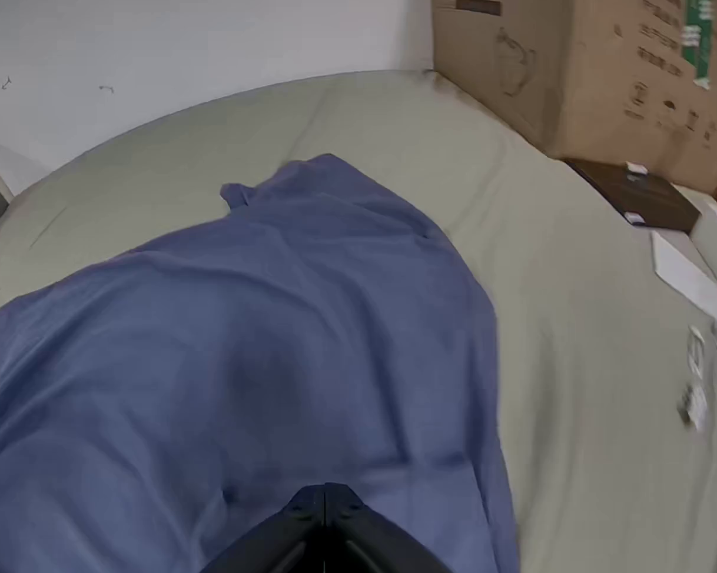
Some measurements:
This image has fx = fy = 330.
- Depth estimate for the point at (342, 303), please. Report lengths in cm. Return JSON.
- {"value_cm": 24.4}
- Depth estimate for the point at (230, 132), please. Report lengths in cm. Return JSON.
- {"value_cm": 56.6}
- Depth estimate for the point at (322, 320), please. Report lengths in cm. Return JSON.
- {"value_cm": 23.5}
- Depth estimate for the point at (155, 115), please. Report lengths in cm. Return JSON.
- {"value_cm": 81.0}
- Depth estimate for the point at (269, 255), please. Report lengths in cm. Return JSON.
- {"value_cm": 28.0}
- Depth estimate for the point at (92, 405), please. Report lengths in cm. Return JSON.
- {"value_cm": 19.7}
